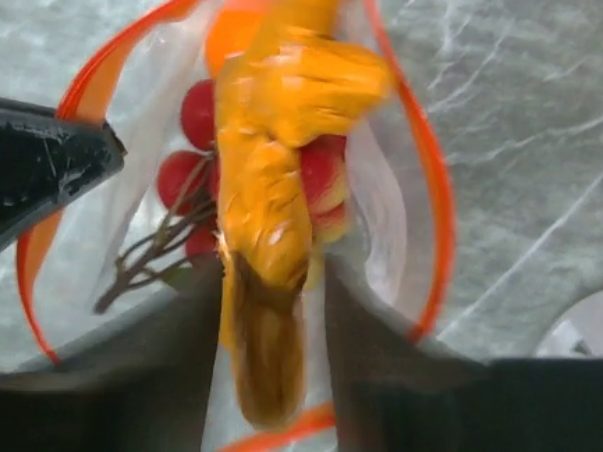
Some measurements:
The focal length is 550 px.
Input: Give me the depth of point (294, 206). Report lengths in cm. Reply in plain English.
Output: The camera is 13.8 centimetres from point (294, 206).
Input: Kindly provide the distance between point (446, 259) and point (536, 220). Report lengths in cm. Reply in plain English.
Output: Somewhere around 6.1 centimetres.
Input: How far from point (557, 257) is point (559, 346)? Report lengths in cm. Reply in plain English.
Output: 5.4 centimetres
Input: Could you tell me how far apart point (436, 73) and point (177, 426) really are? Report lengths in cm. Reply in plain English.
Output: My estimate is 29.5 centimetres.
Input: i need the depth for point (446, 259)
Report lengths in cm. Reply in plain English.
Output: Depth: 36.0 centimetres.
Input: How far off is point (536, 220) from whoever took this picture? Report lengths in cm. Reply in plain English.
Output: 34.4 centimetres, roughly.
